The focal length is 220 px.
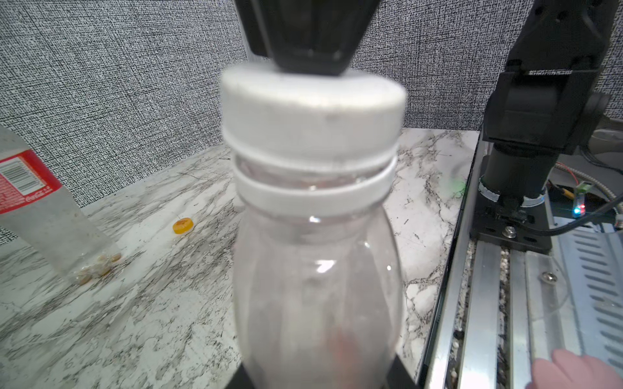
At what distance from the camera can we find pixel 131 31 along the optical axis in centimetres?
52.7

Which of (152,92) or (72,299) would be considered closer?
(72,299)

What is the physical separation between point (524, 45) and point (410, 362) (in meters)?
0.291

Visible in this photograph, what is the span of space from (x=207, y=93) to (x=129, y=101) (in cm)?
21.2

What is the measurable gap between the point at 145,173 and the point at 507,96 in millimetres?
781

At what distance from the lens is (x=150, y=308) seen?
251 millimetres

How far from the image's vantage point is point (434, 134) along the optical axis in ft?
1.682

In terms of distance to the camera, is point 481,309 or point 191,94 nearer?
point 481,309

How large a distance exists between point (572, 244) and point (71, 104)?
893 mm

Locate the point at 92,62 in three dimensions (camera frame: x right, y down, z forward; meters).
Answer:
(-0.510, -0.286, 0.490)

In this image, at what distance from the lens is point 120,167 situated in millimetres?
566

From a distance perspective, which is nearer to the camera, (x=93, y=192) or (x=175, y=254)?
(x=175, y=254)

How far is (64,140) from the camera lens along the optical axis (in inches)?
19.16

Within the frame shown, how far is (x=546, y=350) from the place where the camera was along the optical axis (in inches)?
6.56

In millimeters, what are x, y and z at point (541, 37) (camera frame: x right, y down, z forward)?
(202, -137, 198)

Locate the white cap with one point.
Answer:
[312, 118]

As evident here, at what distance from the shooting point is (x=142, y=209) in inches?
16.89

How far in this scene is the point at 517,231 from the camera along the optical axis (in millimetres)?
245
